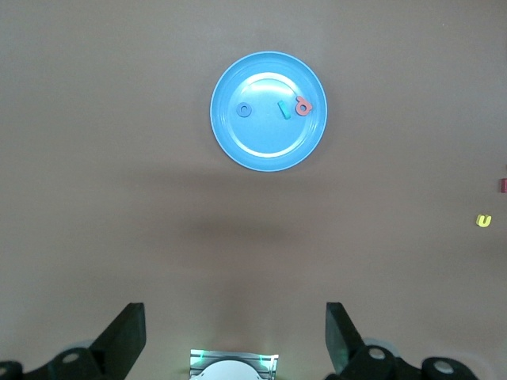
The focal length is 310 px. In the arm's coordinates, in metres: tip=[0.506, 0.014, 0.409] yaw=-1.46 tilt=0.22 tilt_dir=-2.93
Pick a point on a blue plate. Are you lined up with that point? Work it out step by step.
Blue plate: pixel (263, 126)
Spot straight below the gripper: (244, 160)
Offset right in the image: about 0.035 m
Offset up in the image: about 0.056 m
Image right, in the arm's axes = (cos(yaw), sin(yaw)) = (cos(-1.46), sin(-1.46)) = (0.111, -0.994)
Image up, in the arm's axes = (-sin(yaw), cos(yaw)) = (0.994, 0.111)
Move = offset right * image right + offset up * image up = 0.035 * (0.111, -0.994) + 0.056 * (0.994, 0.111) = (0.060, -0.029) m
New position = tip + move = (0.506, 0.014) + (0.060, -0.029) = (0.566, -0.015) m
Length of the move = sqrt(0.060^2 + (-0.029)^2) = 0.067 m
Lined up (within 0.02 m)? 0.067 >= 0.02, so no
